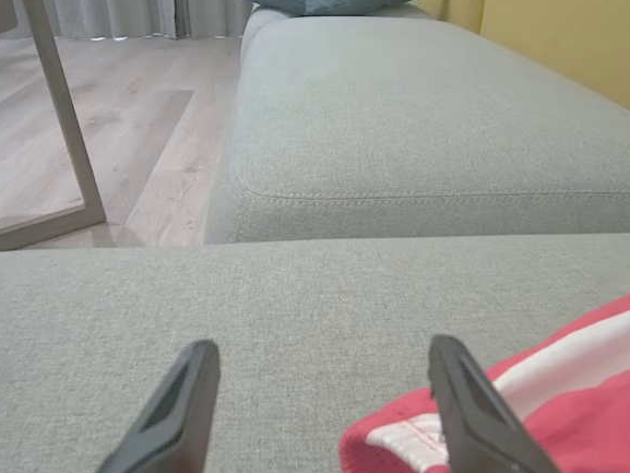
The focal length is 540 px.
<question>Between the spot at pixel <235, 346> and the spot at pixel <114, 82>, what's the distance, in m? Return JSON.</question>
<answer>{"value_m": 2.452}</answer>
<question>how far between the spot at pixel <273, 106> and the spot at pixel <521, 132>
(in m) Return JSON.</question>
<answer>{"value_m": 0.306}</answer>
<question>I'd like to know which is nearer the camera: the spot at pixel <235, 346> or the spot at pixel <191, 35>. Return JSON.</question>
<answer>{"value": "spot at pixel <235, 346>"}</answer>
